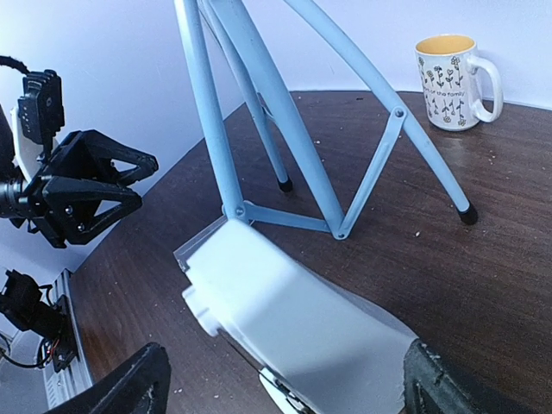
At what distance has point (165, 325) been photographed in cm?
34.3

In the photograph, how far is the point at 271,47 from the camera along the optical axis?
65.0 centimetres

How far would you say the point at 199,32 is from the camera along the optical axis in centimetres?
14.3

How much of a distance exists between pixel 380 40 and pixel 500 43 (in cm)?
22.0

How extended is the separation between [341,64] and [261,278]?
0.59 metres

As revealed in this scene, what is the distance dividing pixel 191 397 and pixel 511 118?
55.1cm

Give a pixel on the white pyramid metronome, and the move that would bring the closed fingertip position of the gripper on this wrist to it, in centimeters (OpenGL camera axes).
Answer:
(285,302), offset (0.0, 2.7, 1.3)

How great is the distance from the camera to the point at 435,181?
31.9 centimetres

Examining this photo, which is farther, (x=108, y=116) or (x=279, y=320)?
(x=108, y=116)

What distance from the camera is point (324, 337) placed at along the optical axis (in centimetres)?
8.3

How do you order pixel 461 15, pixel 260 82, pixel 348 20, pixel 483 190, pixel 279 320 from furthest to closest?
1. pixel 348 20
2. pixel 461 15
3. pixel 483 190
4. pixel 260 82
5. pixel 279 320

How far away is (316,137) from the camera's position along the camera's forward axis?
49.4cm

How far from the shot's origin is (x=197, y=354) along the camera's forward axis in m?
0.29

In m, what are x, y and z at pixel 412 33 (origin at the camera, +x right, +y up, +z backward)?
(0.227, 0.294, -0.407)

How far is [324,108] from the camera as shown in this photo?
55.8cm

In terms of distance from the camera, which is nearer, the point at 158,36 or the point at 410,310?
the point at 410,310

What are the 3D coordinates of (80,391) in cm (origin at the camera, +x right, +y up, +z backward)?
(-30.2, -28.2, -30.9)

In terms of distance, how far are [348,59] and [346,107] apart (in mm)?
373
